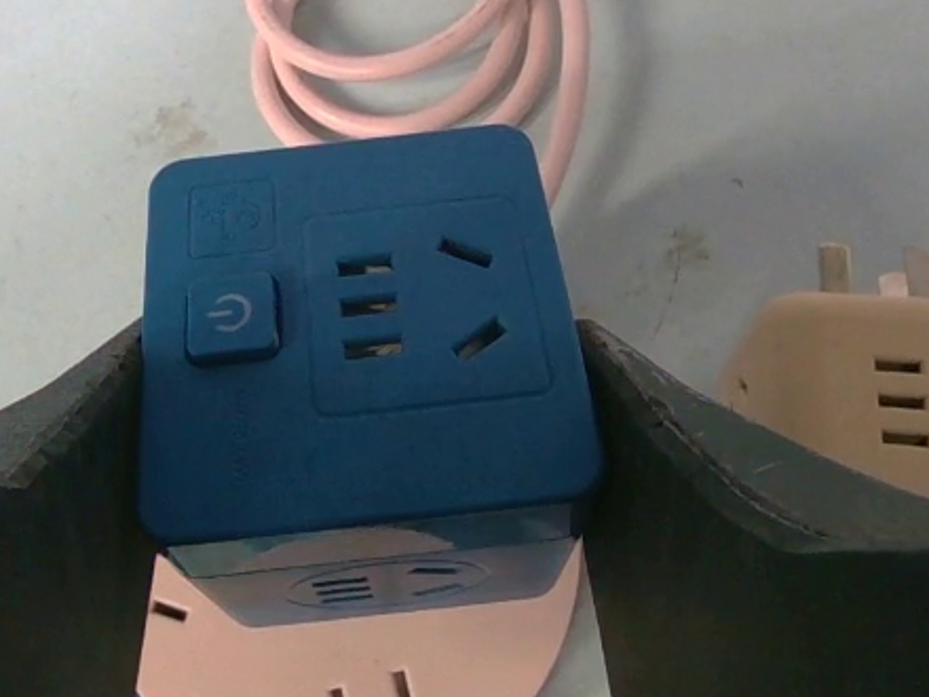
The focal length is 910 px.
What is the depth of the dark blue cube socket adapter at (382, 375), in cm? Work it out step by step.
Physical span ≈ 5.7 cm
Endpoints: (143, 401), (579, 354)
Span in the image = √((579 − 143)² + (401 − 354)²) = 439 px
Depth = focal length × physical span ÷ span in the image = 910 × 5.7 ÷ 439 = 11.8 cm
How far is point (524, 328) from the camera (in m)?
0.12
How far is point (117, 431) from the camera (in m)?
0.11
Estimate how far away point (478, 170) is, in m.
0.13
